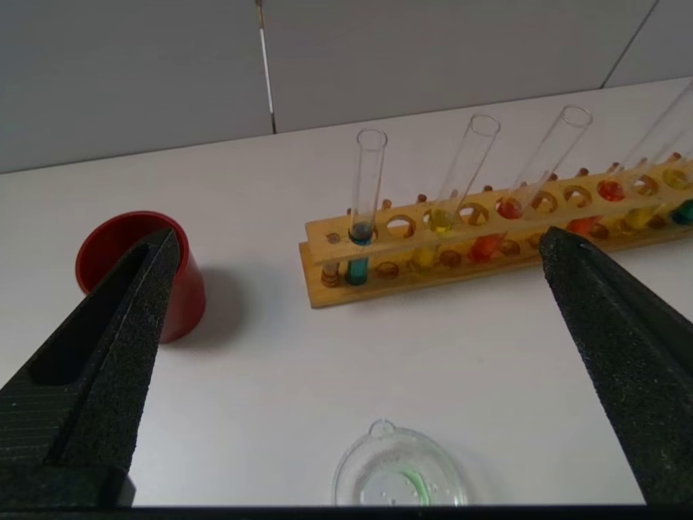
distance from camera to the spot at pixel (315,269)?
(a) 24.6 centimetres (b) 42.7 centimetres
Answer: b
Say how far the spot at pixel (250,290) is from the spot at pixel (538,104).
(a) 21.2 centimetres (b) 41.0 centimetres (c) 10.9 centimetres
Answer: b
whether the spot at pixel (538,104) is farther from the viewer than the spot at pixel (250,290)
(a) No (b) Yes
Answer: b
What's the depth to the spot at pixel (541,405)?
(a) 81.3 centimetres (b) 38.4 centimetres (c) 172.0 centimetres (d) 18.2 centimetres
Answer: b
